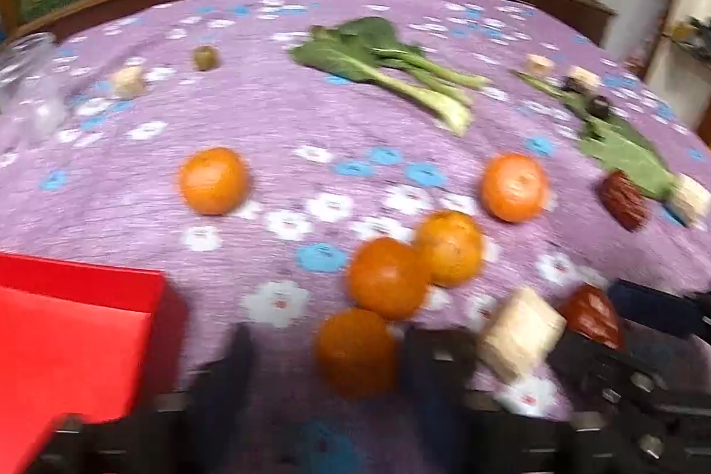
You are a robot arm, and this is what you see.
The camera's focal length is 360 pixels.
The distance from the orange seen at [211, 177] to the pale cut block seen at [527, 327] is 14.7 centimetres.
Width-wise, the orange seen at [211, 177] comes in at 3.4 centimetres.
